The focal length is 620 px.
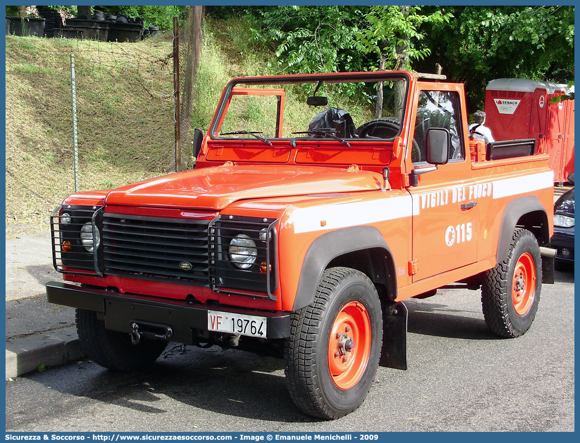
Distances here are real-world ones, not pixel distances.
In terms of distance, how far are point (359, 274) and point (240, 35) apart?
16214 mm

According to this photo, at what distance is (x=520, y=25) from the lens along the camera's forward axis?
14.9 metres

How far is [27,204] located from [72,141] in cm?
353

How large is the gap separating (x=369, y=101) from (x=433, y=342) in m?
8.09

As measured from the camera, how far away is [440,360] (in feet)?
17.4

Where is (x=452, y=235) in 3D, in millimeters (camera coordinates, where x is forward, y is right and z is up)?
(5055, 1329, -111)

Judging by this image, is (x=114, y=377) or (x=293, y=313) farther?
(x=114, y=377)

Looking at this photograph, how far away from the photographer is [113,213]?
4.10 meters

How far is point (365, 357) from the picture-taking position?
14.0 ft

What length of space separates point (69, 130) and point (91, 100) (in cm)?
163

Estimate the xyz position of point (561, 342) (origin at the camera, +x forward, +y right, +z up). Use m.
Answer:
(5.80, 2.55, -1.13)

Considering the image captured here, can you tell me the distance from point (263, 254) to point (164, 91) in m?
14.3

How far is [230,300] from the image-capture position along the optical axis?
372 centimetres

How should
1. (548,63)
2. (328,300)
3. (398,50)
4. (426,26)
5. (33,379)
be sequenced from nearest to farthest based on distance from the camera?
(328,300), (33,379), (398,50), (548,63), (426,26)

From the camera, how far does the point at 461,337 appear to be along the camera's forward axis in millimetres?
5977

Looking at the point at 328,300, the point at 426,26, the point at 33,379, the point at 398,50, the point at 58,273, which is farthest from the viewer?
the point at 426,26

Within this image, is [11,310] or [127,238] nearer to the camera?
[127,238]

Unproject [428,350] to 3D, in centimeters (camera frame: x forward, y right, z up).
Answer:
(555, 124, -116)

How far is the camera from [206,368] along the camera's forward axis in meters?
5.05

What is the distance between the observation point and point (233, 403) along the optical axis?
430 centimetres

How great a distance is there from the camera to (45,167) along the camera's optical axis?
504 inches

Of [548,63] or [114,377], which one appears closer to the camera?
[114,377]

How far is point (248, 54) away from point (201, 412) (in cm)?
1533
